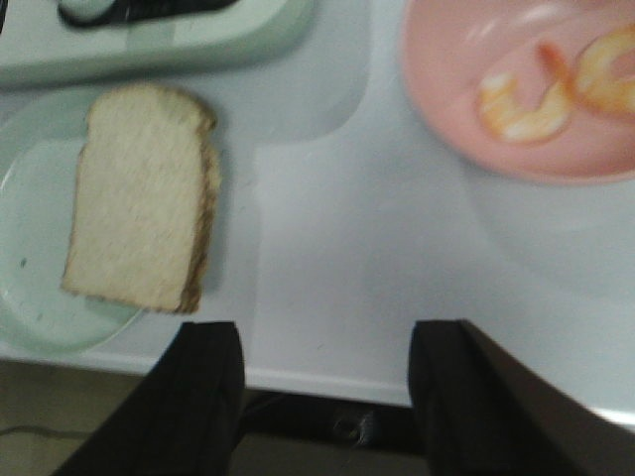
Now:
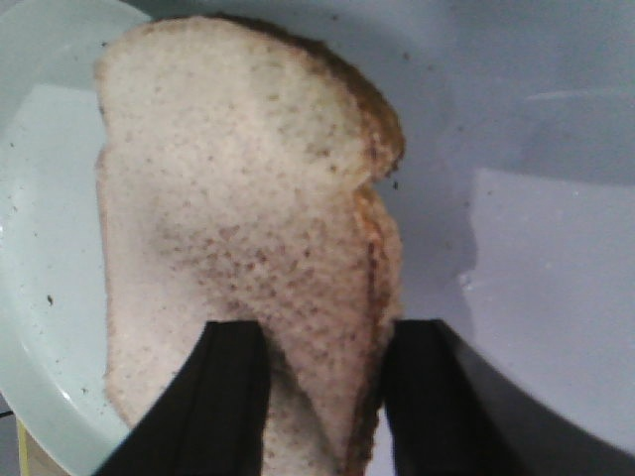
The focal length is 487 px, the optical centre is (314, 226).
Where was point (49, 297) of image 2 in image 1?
[22, 261]
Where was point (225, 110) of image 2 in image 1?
[145, 114]
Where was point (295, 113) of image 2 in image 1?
[174, 110]
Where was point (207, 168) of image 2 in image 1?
[136, 138]
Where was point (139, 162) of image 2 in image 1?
[103, 144]
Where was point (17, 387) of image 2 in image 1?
out of view
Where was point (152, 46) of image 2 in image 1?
[116, 96]
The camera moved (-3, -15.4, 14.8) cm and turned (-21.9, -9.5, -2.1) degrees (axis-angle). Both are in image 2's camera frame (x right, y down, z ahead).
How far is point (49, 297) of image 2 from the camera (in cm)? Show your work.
Match in image 1: (22, 261)
Lens distortion: small
Without the rotation = (22, 261) rotated by (21.9, 9.5, 2.1) degrees = (115, 65)
Disparity in y = 65 - 297 = -232 px
Pixels from centre = 65 - 226 = -161 px
Depth = (focal length * move down - pixels from centre * move ahead) / disparity = (487 * (-15.4) - (-161) * 14.8) / (-232) = (-7499.8 - (-2382.8)) / (-232) = -5117 / (-232) = 22.1 cm
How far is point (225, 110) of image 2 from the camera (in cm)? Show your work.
Match in image 1: (145, 114)
Lens distortion: small
Without the rotation = (145, 114) rotated by (21.9, 9.5, 2.1) degrees = (218, -108)
Disparity in y = -108 - 110 = -218 px
Pixels from centre = -108 - 226 = -334 px
Depth = (focal length * move down - pixels from centre * move ahead) / disparity = (487 * (-15.4) - (-334) * 14.8) / (-218) = (-7499.8 - (-4943.2)) / (-218) = -2556.6 / (-218) = 11.7 cm
